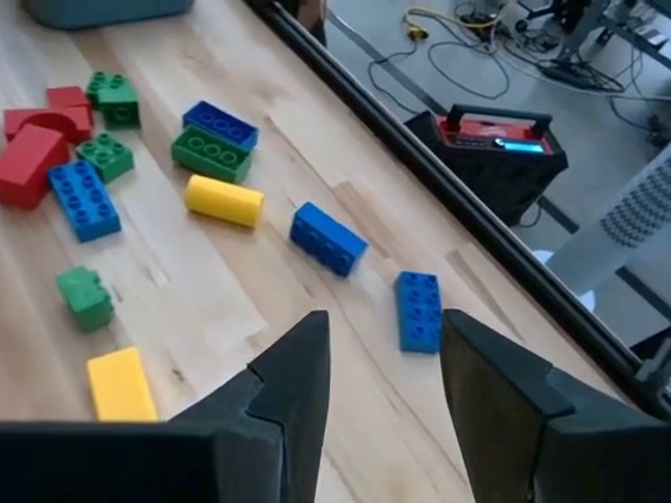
Q: In this photo, which way should my eyes move to go from the yellow cylinder at (x=218, y=200) to the small green block at (x=88, y=301), right or left? Format: JSON
A: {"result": "left"}
Q: If arms enter from the left and right edges of the photo and the nearer arm always does the grasp, should the right arm take the small green block at (x=88, y=301)? Format: JSON
A: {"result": "no"}
Q: To tow the yellow cylinder at (x=218, y=200) toward the nearer side edge of the picture, do you pull it left? Format: JSON
A: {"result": "yes"}
